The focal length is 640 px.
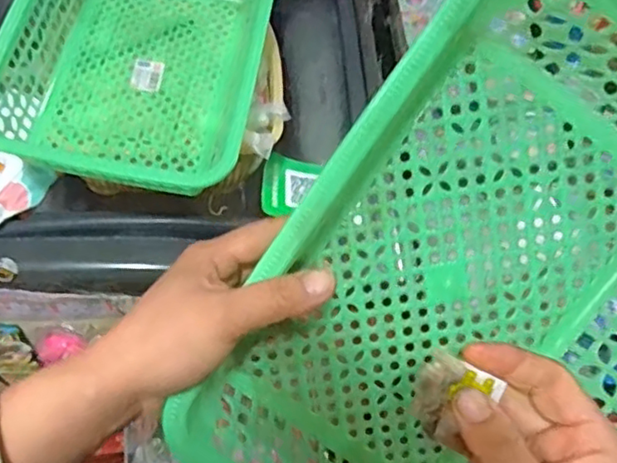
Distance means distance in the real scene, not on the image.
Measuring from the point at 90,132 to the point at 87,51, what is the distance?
3.84 inches

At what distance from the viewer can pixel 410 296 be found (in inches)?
15.87

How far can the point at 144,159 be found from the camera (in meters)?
0.577

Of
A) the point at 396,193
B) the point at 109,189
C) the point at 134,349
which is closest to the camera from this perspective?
the point at 134,349

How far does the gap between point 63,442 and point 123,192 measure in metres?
0.418

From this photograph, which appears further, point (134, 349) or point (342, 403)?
point (342, 403)

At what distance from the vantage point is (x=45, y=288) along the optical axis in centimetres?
63.1

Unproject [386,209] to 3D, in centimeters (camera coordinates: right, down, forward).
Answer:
(4.5, -1.3, 39.1)

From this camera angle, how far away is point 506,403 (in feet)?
1.047

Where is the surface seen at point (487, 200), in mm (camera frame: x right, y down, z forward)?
(106, -18, 402)

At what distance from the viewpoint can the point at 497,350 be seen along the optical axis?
31.2cm

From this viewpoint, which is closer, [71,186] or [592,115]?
[592,115]

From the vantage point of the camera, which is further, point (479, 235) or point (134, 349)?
point (479, 235)

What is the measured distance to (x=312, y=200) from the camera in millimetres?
310

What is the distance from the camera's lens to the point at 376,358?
406 millimetres

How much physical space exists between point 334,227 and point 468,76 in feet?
0.375

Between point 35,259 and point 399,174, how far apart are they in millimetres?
412

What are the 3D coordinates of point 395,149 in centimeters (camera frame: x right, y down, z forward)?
(4.9, -4.8, 38.4)

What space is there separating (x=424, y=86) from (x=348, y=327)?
5.87 inches

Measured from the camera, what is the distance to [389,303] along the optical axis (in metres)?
0.401

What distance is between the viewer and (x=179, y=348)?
0.949ft

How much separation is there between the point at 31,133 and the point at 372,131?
0.379 m

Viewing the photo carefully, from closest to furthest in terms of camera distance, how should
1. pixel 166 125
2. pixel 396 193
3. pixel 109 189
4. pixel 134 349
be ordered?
1. pixel 134 349
2. pixel 396 193
3. pixel 166 125
4. pixel 109 189
